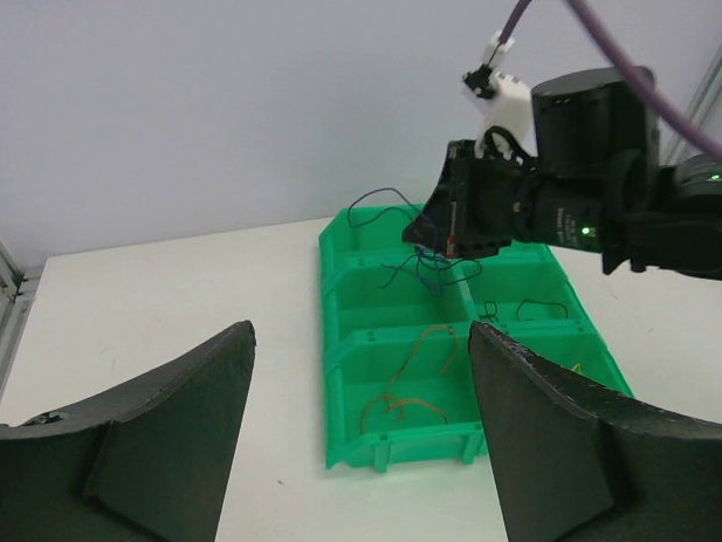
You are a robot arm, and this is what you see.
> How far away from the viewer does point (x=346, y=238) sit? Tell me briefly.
Approximately 69.7 centimetres.
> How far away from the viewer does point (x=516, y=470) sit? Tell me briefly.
Approximately 10.4 centimetres.
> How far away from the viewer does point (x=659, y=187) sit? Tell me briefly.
Approximately 28.9 centimetres.
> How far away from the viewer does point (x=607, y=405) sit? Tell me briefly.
Approximately 7.9 centimetres.
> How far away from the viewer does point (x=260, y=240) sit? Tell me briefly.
Approximately 73.8 centimetres.
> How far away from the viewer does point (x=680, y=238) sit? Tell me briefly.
Approximately 26.3 centimetres.
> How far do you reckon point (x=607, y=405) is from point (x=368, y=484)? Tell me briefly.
Just about 42.5 centimetres.
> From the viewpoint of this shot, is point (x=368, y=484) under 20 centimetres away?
no
